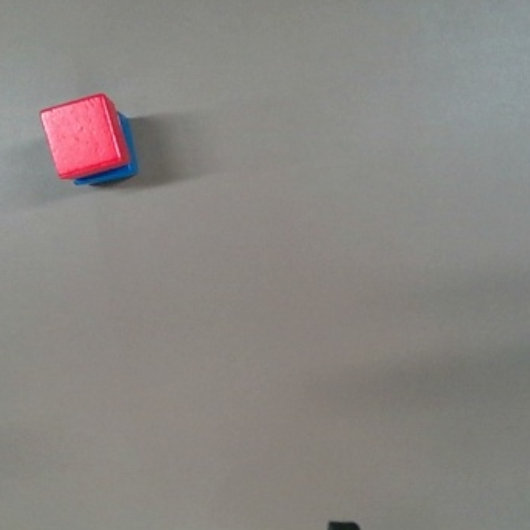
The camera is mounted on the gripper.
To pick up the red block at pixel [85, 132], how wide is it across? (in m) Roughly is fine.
Something like 0.06 meters.
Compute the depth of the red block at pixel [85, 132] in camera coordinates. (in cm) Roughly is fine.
Roughly 43 centimeters.
